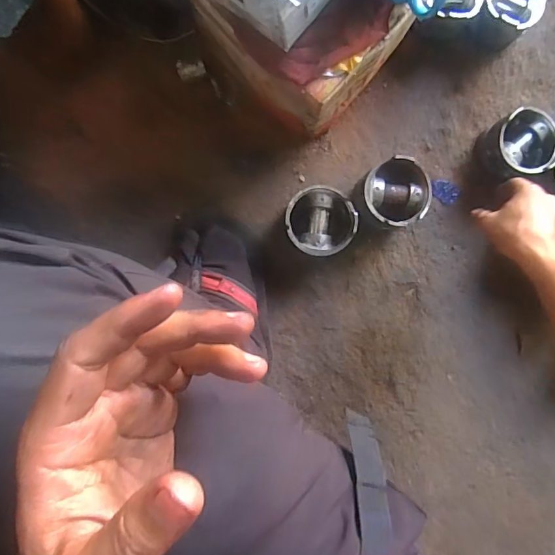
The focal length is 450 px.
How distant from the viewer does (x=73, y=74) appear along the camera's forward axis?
0.633 metres

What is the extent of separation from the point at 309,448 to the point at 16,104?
60.1 cm

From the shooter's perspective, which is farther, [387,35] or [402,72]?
[402,72]

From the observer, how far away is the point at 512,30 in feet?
1.955

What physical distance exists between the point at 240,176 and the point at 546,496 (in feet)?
2.263

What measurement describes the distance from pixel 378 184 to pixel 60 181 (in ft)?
1.456

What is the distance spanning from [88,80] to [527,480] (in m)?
0.890

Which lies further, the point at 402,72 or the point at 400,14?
the point at 402,72

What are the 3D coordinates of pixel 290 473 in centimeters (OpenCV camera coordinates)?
(1.0, 12.8, 30.8)

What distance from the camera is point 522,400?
2.254 ft

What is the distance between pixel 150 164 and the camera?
657mm

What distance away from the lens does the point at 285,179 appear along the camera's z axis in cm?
66.1

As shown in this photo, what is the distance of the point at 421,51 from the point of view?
63.6cm

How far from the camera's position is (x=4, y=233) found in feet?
0.905

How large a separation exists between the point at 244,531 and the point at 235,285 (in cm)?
36.4

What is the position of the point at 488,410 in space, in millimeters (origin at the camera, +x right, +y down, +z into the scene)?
(330, 206, 689)

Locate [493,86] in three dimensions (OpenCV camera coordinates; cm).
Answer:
(34.9, -30.8, 67.0)

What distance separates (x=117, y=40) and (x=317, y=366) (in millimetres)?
547

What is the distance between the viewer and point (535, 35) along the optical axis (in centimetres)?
66.6

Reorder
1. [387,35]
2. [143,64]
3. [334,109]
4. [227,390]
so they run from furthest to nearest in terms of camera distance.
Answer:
1. [143,64]
2. [334,109]
3. [387,35]
4. [227,390]

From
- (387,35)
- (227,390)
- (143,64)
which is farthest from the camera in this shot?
(143,64)

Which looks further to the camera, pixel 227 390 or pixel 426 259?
pixel 426 259

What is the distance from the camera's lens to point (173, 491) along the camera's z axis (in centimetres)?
14.9
